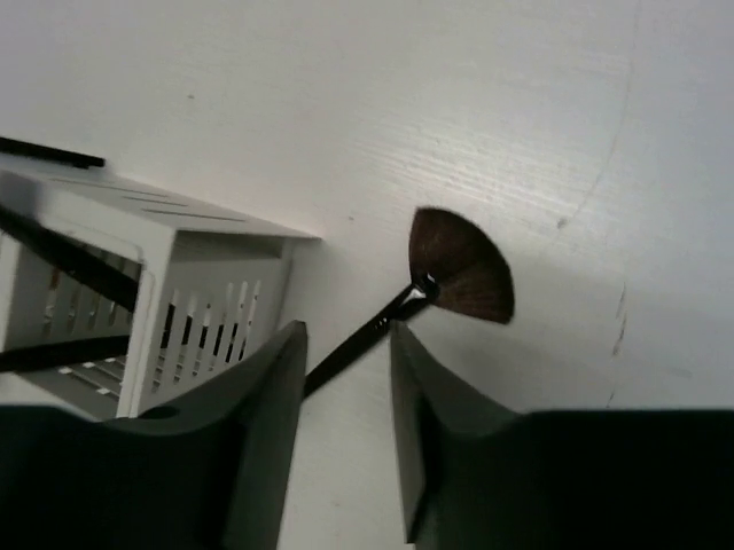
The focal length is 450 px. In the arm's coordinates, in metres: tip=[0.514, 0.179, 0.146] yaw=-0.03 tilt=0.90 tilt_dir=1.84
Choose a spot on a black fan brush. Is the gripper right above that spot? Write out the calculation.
Black fan brush: at (460, 269)
Spot straight below the gripper: (430, 302)
Gap right in the picture ≈ 0.017 m
Gap up in the picture ≈ 0.020 m
Picture right, in the arm's axes = (cos(yaw), sin(yaw)) = (cos(-0.03), sin(-0.03)) = (1.000, -0.030)
Picture up, in the arm's axes = (-sin(yaw), cos(yaw)) = (0.030, 1.000)
Move = gap right × picture right + gap up × picture up = 0.017 × (1.000, -0.030) + 0.020 × (0.030, 1.000) = (0.018, 0.019) m
New position = tip + move = (0.514, 0.179) + (0.018, 0.019) = (0.532, 0.198) m
Length of the move = √(0.018² + 0.019²) = 0.026 m
Lined up (within 0.02 m)? 0.026 ≥ 0.02, so no
